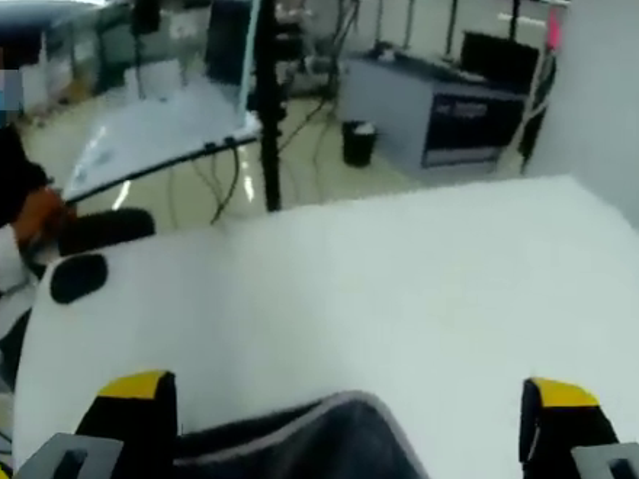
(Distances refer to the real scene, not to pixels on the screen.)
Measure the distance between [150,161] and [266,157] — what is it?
0.287 meters

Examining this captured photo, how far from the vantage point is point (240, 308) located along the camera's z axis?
30.9cm

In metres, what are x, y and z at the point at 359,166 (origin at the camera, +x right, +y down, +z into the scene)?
(0.284, -0.528, 2.150)

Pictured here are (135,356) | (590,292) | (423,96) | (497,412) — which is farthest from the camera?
(423,96)

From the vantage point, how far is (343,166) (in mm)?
2144

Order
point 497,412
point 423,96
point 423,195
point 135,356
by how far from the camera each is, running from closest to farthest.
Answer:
1. point 497,412
2. point 135,356
3. point 423,195
4. point 423,96

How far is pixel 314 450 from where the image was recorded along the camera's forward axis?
0.622 feet

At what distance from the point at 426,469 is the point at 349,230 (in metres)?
0.307

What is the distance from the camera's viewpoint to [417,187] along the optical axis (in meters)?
1.968

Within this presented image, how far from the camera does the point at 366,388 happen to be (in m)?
0.244

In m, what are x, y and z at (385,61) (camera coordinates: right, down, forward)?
(0.471, -1.331, 1.974)

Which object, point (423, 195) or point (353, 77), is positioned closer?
point (423, 195)

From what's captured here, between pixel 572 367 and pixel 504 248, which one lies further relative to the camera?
pixel 504 248

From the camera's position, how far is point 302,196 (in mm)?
1843

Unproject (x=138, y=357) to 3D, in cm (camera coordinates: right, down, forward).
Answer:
(-18.3, 11.7, 25.3)

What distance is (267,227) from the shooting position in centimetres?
41.6

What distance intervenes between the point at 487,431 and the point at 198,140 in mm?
428

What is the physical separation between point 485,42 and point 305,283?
11.283 ft

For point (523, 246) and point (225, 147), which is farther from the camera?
point (523, 246)

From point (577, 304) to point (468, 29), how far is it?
3.864 metres

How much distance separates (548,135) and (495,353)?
2481 millimetres

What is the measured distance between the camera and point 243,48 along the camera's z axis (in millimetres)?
287

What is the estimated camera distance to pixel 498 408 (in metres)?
0.217
